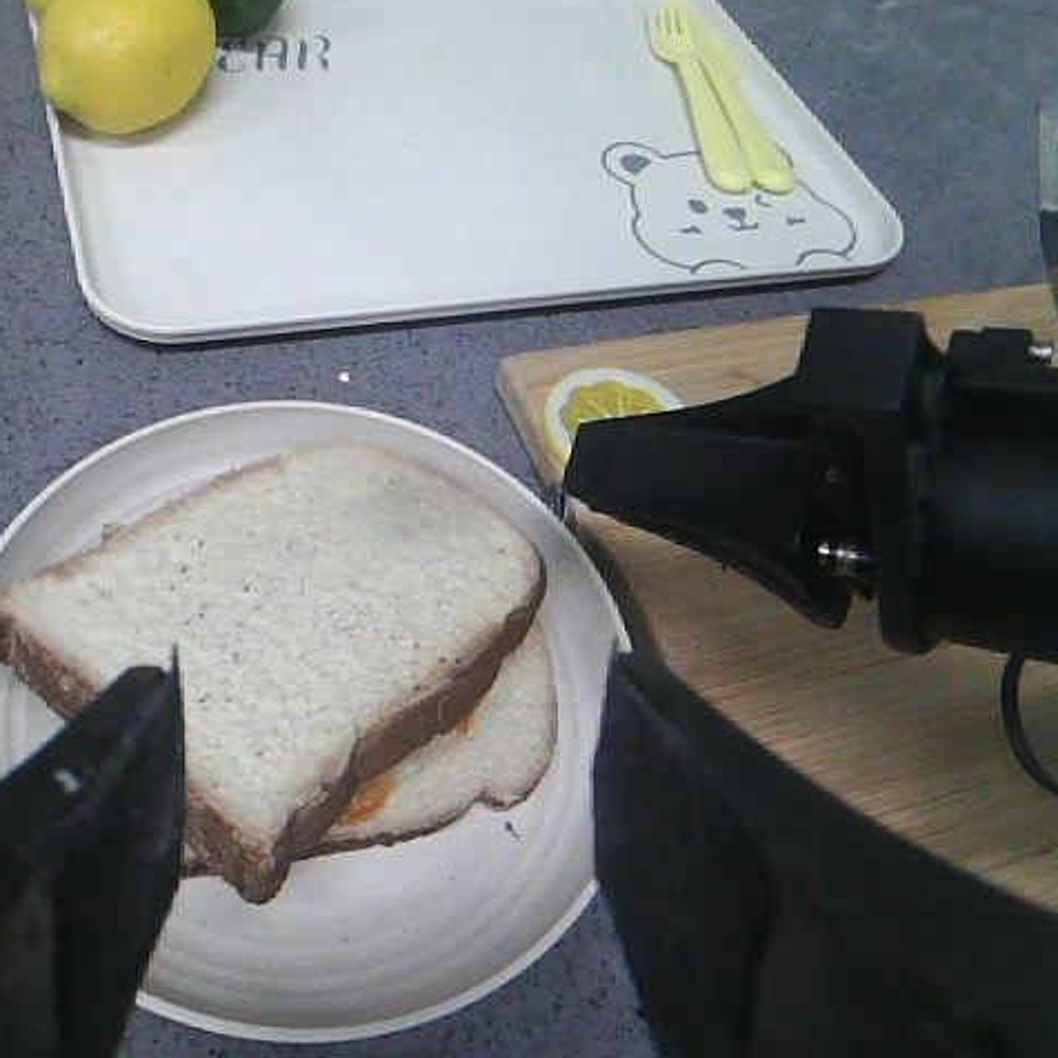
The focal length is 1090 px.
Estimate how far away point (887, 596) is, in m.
0.23
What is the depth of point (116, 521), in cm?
35.0
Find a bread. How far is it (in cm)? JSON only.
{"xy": [276, 603], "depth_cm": 29.5}
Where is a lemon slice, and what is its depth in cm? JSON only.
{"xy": [607, 401], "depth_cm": 40.3}
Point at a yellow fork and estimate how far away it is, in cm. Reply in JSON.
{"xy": [710, 132], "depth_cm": 54.5}
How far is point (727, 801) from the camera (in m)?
0.09
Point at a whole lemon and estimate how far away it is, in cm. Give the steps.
Location: (123, 54)
Edges: (38, 64), (212, 64)
Span in pixels = 212 - 38 = 174 px
True span ≈ 7.3 cm
Depth = focal length × true span / span in pixels = 1090 × 7.3 / 174 = 45.7 cm
